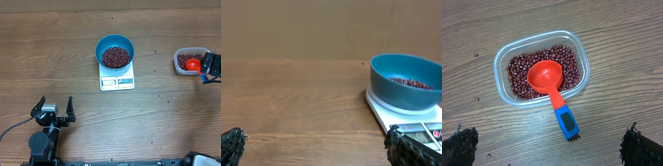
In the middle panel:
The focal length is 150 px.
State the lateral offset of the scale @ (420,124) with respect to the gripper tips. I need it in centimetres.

It's 20.5 centimeters to the right.

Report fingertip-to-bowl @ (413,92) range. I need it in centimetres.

About 23.6 centimeters straight-line.

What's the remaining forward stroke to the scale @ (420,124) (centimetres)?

15.7 centimeters more.

